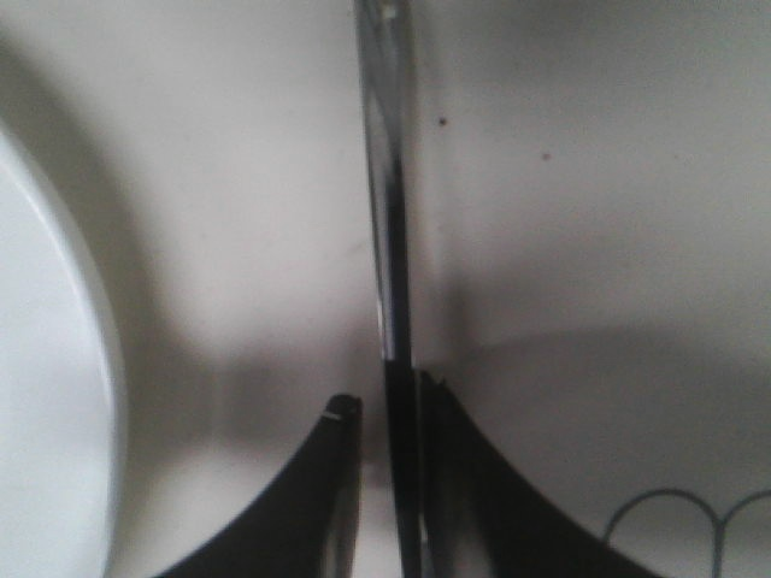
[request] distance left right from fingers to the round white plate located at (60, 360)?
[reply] Just about 7.2 cm left.
